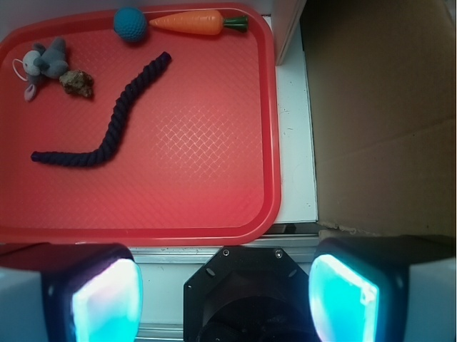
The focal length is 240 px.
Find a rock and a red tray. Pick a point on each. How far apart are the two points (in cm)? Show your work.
Rock: at (76, 83), depth ≈ 27.6 cm
Red tray: at (214, 221), depth ≈ 28.1 cm
Offset in the image plane ≈ 23.8 cm
Depth offset = 28.1 − 27.6 = 0.5 cm
Distance = √(offset in the image plane² + depth offset²) = √(23.8² + 0.5²) = 23.8 cm
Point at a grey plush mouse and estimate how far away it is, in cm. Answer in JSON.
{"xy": [44, 62], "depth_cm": 27.8}
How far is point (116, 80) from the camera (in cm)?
29.8
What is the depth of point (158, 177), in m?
0.29
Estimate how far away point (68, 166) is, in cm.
28.9
